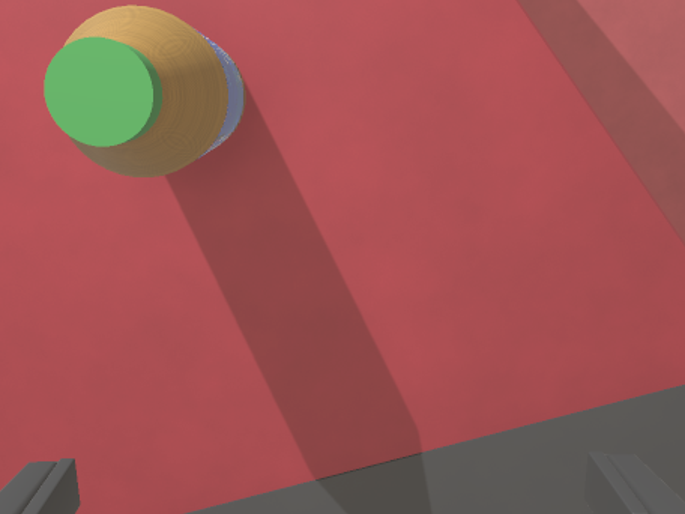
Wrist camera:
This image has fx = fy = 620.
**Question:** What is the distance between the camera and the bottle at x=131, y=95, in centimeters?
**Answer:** 17 cm.

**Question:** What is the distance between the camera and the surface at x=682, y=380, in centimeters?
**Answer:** 39 cm.

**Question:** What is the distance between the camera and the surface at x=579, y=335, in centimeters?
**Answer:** 37 cm.

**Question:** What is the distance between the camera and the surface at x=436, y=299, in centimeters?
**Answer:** 36 cm.

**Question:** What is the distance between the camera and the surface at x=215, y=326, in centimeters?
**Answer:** 35 cm.

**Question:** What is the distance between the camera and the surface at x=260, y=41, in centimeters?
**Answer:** 32 cm.

